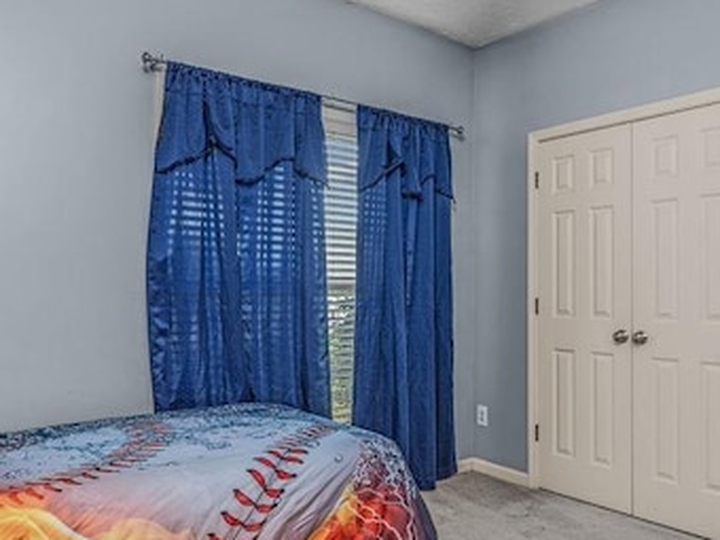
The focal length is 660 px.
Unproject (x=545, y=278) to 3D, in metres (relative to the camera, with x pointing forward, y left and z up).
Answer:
(3.73, -1.09, -0.05)

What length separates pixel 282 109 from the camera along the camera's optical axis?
10.9 ft

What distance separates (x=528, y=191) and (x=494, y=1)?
1062 mm

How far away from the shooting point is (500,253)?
4056 mm

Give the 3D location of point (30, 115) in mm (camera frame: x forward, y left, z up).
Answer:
(2760, 1282, 604)

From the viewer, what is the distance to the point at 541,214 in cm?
377

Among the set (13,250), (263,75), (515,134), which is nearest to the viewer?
(13,250)

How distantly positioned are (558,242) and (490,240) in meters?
0.55

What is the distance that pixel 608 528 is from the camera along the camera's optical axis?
3.06 metres

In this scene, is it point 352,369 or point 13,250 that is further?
point 352,369

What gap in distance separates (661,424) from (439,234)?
1.64 metres

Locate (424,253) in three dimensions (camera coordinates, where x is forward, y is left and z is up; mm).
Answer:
(3828, -391, 95)

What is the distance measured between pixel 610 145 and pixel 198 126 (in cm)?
208

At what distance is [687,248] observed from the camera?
303cm

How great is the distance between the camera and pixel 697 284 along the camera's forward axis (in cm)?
298

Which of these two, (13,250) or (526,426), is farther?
(526,426)

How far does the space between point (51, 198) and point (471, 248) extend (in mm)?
2424

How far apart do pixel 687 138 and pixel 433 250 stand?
1500 millimetres

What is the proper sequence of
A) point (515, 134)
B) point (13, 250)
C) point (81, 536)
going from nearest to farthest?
point (81, 536)
point (13, 250)
point (515, 134)

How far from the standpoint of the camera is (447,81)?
412cm

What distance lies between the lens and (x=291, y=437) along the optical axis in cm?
236

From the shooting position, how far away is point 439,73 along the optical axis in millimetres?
4080

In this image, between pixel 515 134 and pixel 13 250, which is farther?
pixel 515 134
